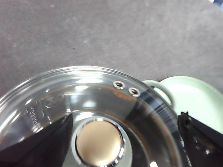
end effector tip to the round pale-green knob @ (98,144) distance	5.3 centimetres
